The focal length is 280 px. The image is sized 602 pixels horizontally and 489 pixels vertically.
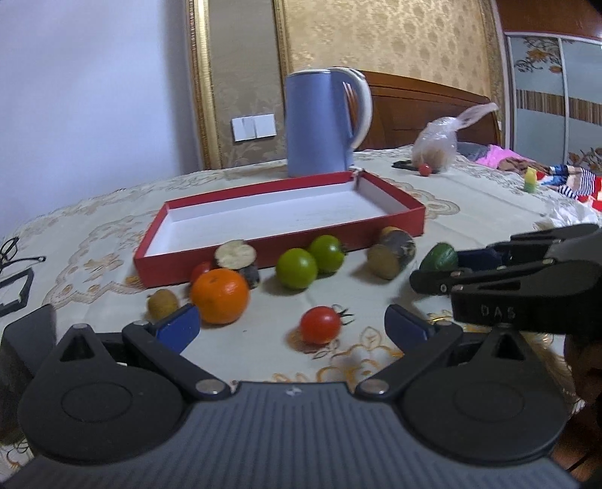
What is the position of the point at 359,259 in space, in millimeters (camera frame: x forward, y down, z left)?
(269, 21, -65)

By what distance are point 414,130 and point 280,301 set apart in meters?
1.469

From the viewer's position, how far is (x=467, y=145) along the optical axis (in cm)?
142.8

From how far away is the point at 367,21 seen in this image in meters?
1.121

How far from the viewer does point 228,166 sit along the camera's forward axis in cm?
103.0

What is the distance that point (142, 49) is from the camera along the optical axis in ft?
2.537

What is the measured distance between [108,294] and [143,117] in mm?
902

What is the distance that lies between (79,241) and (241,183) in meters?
0.352

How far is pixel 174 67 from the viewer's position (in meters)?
0.865

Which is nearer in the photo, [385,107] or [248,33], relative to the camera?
[248,33]

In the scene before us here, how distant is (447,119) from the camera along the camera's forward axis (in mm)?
524

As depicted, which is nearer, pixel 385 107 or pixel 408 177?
pixel 408 177

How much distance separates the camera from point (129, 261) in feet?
0.988

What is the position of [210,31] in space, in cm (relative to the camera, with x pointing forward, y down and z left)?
(80.5, -77.1, 30.8)

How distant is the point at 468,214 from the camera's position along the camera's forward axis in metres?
0.349

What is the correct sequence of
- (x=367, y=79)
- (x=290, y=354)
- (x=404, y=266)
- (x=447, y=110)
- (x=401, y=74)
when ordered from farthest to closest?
(x=447, y=110) → (x=401, y=74) → (x=367, y=79) → (x=404, y=266) → (x=290, y=354)

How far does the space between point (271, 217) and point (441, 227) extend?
228mm

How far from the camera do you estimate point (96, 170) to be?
850 mm

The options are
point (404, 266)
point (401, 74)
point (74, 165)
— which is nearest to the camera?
point (404, 266)

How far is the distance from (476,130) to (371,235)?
6.723 ft

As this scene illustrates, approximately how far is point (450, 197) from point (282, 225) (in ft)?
0.949

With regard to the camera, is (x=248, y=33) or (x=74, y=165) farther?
(x=248, y=33)

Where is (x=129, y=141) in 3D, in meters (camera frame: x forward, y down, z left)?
(0.887, -0.362, 0.614)
